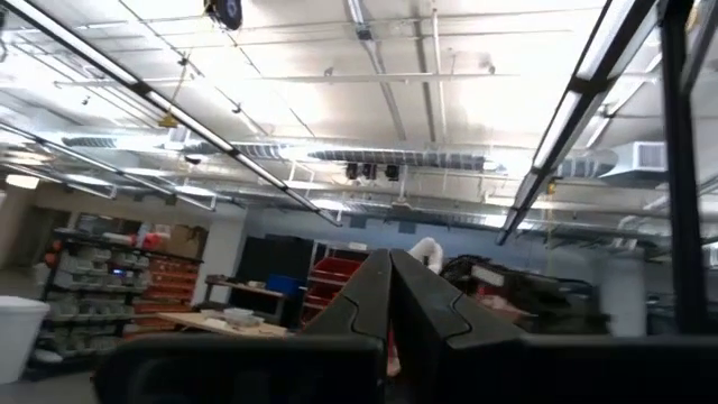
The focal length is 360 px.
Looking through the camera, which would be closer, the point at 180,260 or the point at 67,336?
the point at 67,336

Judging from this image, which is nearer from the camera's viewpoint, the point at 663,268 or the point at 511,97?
the point at 511,97

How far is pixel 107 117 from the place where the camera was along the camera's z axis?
528.5cm

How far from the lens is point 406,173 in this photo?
215.65 inches

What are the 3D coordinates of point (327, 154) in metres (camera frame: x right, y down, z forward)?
(-0.448, -0.667, 4.756)

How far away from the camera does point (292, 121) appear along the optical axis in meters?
4.613

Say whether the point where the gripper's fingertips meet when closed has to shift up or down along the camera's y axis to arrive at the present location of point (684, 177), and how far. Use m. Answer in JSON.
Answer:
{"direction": "up", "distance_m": 0.071}

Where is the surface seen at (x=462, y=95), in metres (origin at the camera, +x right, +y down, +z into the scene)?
(0.983, -1.060, 3.508)

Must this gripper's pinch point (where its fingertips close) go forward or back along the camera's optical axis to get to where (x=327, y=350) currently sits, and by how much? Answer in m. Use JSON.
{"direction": "back", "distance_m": 0.075}

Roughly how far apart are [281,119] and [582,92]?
3.530m

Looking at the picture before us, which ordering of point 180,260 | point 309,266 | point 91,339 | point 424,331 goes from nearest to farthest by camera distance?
1. point 424,331
2. point 91,339
3. point 180,260
4. point 309,266

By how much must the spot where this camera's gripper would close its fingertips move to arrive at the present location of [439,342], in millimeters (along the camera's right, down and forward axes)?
(3, 5, -47)

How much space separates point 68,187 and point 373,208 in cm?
474.0

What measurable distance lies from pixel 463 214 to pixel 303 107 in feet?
9.480

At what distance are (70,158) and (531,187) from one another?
6.543m

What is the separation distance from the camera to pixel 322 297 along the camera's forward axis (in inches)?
191.34

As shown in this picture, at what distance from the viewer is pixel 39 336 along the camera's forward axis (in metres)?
3.362

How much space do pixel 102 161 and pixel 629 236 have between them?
314.10 inches

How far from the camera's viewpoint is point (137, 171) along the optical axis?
558.8cm

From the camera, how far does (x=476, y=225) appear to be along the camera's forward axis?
18.362 feet

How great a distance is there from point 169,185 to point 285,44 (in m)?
3.611

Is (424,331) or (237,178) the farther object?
(237,178)

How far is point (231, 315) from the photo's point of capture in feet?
9.371

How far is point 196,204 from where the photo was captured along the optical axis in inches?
232.49

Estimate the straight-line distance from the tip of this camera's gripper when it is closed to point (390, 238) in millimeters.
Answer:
5806

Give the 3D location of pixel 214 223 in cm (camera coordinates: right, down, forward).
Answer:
(-235.5, 29.7, 582.5)

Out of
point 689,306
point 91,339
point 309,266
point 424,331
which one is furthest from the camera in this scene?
point 309,266
